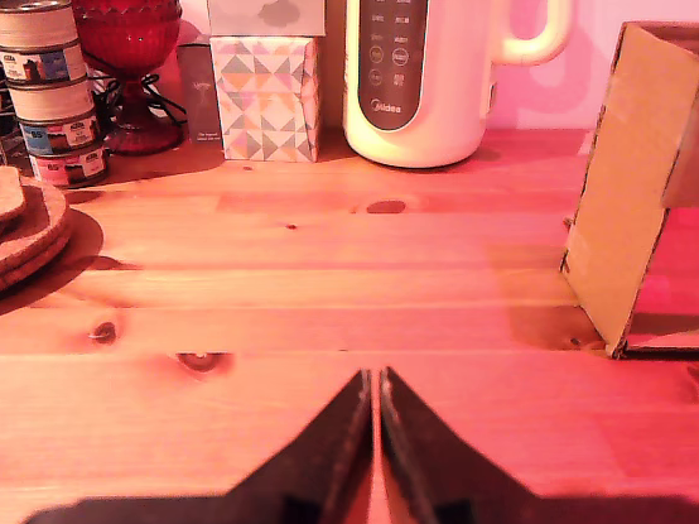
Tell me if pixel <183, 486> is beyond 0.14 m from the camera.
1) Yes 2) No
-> 1)
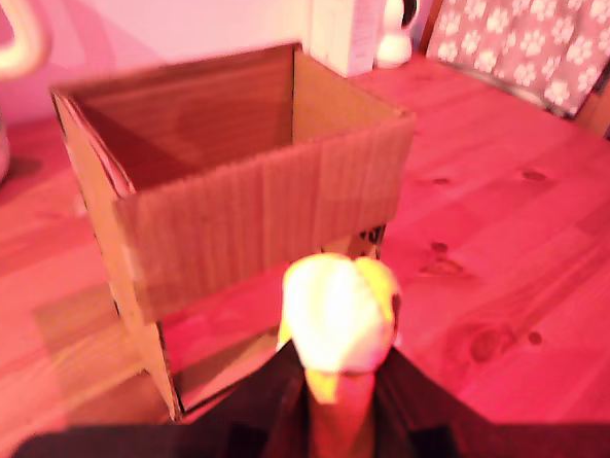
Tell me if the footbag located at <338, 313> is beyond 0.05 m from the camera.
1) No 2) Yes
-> 2)
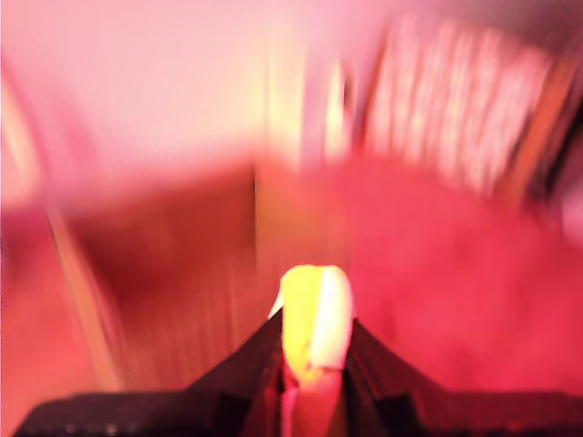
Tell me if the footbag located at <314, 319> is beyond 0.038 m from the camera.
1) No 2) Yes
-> 2)
